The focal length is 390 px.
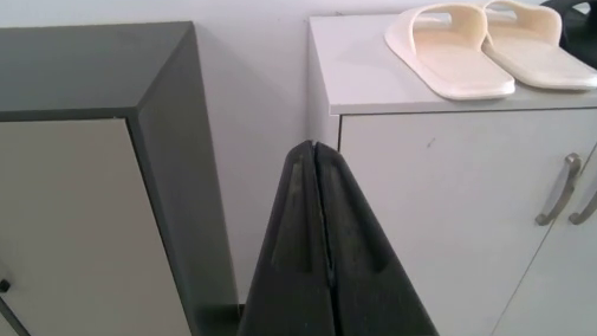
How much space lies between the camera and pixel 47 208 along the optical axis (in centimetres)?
43.9

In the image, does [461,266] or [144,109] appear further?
[461,266]

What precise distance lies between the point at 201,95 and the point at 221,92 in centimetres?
4.9

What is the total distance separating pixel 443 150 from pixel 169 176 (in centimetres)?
32.2

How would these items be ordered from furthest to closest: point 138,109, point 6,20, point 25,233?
point 6,20, point 25,233, point 138,109

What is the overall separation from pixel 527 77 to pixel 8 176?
0.568 meters

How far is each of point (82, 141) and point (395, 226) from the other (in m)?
0.372

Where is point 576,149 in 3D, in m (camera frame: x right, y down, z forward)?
(0.306, -0.020, 0.438)

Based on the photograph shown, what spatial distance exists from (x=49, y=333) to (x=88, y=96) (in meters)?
0.462

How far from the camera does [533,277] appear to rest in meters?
0.579

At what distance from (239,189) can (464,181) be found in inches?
20.46

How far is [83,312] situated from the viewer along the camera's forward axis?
58.1 centimetres

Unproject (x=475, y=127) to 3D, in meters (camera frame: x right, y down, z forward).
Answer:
(0.182, -0.042, 0.406)

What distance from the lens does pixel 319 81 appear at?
0.466 meters

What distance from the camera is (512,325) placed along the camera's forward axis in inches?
26.15

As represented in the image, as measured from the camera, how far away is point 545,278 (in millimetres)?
583

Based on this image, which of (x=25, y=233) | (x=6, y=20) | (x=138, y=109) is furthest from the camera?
(x=6, y=20)

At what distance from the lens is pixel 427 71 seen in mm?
421

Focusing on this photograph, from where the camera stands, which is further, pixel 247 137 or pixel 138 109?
pixel 247 137

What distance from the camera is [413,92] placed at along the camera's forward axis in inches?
15.90

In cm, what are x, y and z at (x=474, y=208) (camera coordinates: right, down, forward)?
(21.5, 5.0, 48.1)

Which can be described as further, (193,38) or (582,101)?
(193,38)

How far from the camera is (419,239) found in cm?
51.1
